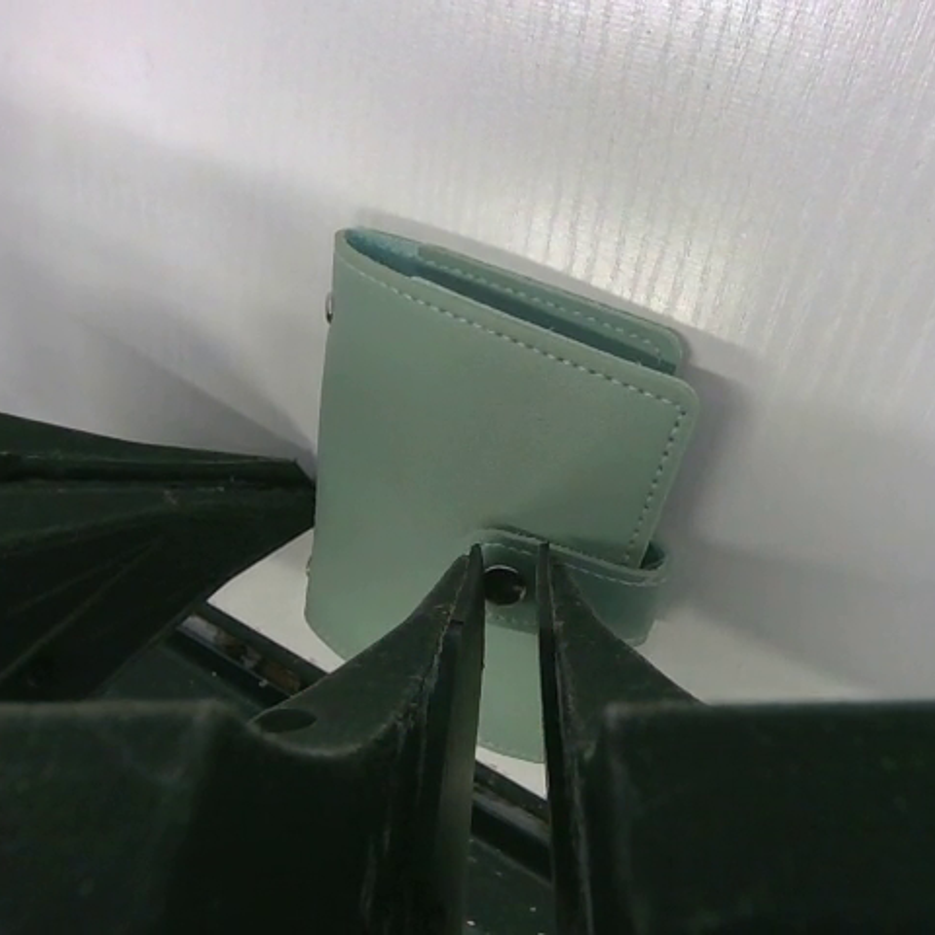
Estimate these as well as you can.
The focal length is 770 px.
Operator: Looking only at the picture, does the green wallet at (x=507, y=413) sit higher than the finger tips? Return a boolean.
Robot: True
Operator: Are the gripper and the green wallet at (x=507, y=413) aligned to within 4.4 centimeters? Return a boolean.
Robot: True
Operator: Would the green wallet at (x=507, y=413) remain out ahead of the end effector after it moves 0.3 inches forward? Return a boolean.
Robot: True
